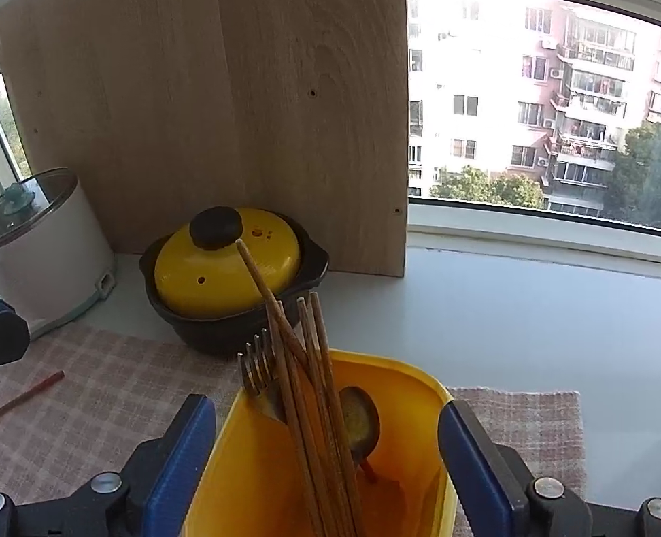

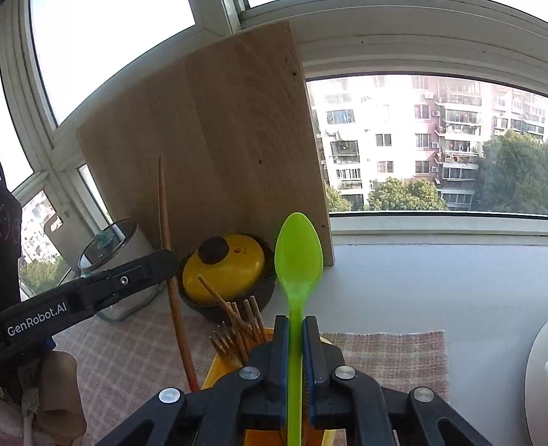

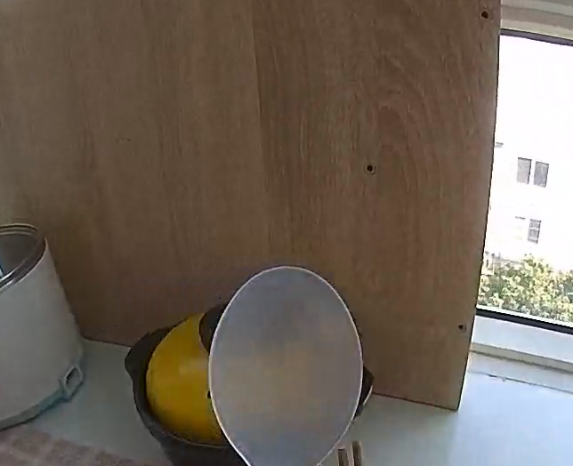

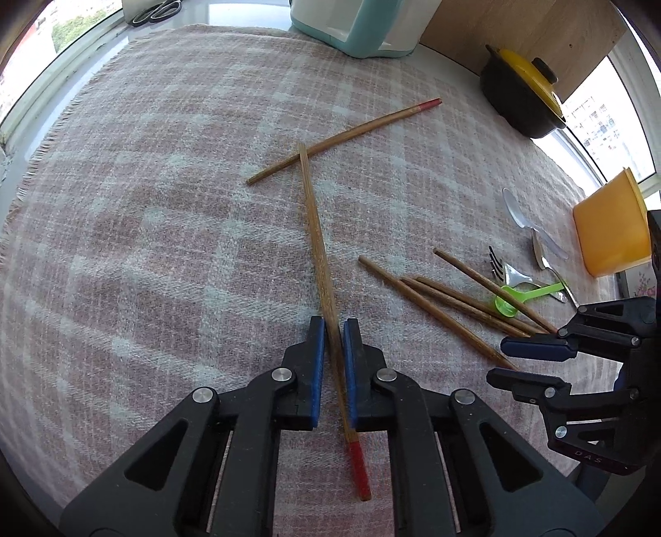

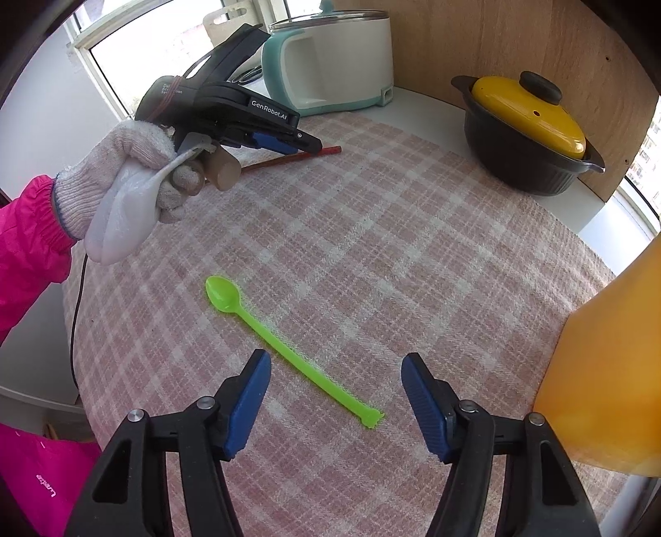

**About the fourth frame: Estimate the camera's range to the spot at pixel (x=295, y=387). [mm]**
About 76 mm.

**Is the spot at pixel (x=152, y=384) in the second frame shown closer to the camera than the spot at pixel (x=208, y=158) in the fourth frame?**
No.

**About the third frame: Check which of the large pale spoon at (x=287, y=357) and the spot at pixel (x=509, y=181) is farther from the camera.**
The spot at pixel (x=509, y=181).

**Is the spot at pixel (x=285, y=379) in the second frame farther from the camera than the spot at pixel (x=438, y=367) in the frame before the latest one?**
No.

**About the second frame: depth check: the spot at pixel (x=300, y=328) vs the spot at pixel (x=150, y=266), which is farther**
The spot at pixel (x=150, y=266).

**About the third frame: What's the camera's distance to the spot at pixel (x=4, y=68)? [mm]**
About 489 mm.

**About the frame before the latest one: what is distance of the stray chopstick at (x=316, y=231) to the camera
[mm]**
About 140 mm.

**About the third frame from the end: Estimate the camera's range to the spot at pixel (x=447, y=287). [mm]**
About 414 mm.

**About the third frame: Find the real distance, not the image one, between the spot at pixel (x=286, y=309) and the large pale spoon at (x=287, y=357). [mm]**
About 12 mm.

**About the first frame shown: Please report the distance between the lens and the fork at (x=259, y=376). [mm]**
About 213 mm.

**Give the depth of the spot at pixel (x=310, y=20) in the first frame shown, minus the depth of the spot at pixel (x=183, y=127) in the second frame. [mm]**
-66 mm.

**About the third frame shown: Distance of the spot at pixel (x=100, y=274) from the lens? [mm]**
About 545 mm.

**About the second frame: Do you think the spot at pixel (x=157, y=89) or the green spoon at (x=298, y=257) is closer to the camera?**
The green spoon at (x=298, y=257).

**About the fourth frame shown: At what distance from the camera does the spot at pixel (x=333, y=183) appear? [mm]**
About 153 mm.

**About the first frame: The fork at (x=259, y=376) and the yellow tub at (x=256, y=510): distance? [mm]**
About 88 mm.

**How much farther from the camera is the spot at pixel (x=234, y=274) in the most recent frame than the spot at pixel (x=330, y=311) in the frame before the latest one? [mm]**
83 mm.

